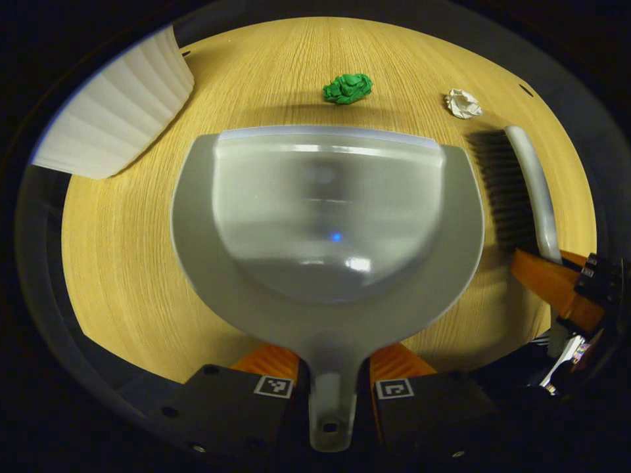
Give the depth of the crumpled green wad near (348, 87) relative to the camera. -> 12.9 cm
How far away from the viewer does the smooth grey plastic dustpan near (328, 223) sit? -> 14.2 cm
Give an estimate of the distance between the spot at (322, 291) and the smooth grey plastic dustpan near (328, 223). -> 5.3 cm
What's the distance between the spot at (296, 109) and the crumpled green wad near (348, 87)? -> 4.8 cm
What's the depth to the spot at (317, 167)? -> 14.0 cm
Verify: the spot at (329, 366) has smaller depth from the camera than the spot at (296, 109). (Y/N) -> Y
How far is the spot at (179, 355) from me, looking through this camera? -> 13.9 cm
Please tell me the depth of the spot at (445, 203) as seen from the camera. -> 13.6 cm
